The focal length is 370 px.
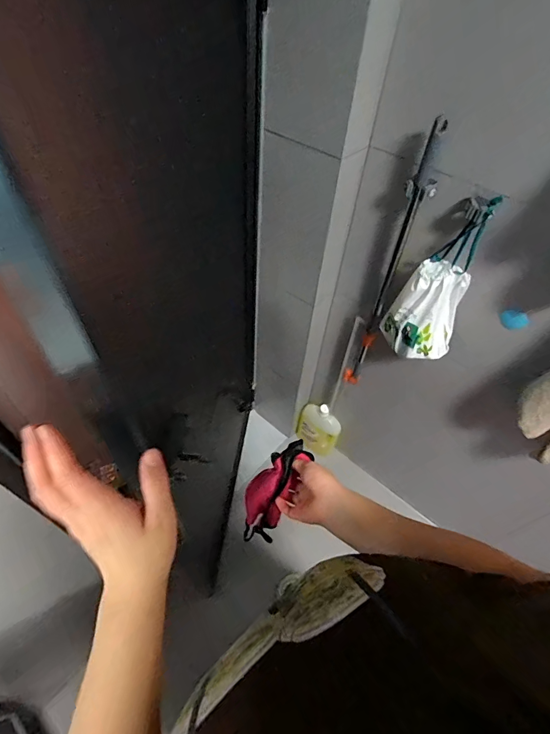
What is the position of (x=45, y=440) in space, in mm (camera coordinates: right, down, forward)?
(-177, 55, 293)

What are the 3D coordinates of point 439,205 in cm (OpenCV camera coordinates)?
(32.3, -31.8, 70.9)

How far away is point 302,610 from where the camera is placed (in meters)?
0.274

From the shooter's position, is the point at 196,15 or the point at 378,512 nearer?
the point at 378,512

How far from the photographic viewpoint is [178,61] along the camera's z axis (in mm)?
702

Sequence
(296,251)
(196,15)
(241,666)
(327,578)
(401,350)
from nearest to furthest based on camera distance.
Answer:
(241,666) < (327,578) < (196,15) < (401,350) < (296,251)

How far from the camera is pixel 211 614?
1362 millimetres

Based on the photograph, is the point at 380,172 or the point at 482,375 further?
the point at 482,375

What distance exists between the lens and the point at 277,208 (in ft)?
2.980

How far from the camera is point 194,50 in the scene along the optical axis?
2.252 feet

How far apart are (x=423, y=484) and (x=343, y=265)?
2.995ft

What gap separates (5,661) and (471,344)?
1.582 m

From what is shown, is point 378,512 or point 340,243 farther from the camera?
point 340,243

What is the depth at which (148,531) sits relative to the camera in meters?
0.309

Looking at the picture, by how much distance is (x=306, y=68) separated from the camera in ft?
2.188

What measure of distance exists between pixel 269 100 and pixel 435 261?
1.619 ft

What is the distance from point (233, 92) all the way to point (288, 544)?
1.265m

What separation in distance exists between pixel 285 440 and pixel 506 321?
3.465 ft

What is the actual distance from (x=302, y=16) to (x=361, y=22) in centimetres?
15.0

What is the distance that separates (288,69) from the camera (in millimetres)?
696

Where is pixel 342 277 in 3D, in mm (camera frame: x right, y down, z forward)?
(182, -242, 983)

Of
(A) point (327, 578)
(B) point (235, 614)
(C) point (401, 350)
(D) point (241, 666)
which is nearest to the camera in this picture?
(D) point (241, 666)

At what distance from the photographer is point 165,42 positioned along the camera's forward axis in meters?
0.679
